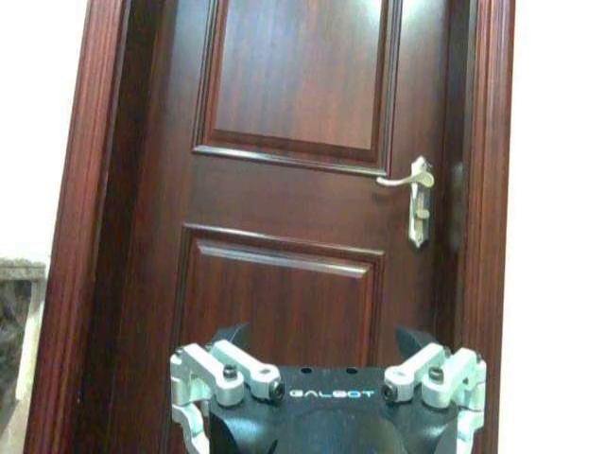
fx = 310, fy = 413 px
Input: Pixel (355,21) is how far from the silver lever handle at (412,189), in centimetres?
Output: 31.8
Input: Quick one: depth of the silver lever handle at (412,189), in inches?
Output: 25.7
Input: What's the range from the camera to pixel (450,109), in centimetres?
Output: 65.3
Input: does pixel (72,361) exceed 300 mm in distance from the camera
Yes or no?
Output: yes
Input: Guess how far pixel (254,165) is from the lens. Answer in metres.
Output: 0.675
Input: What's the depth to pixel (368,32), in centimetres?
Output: 69.5
